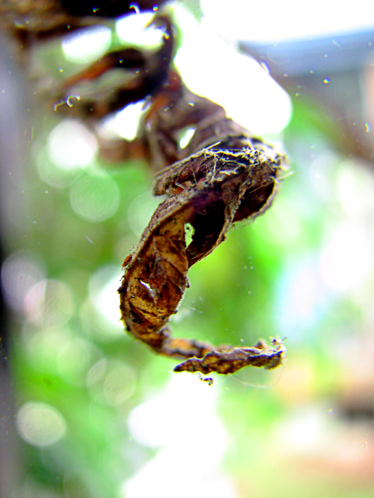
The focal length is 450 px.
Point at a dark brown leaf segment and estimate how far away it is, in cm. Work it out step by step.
Pixel: (170, 257)
Edges: (174, 369), (230, 120)
Apparent size = √((230 − 174)² + (369 − 120)²) = 255 px
Physical size ≈ 4.0 cm
Depth = focal length × physical size / apparent size = 450 × 4.0 / 255 = 7.1 cm
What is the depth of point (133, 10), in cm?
9.5
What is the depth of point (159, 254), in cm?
7.0
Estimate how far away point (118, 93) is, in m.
0.100
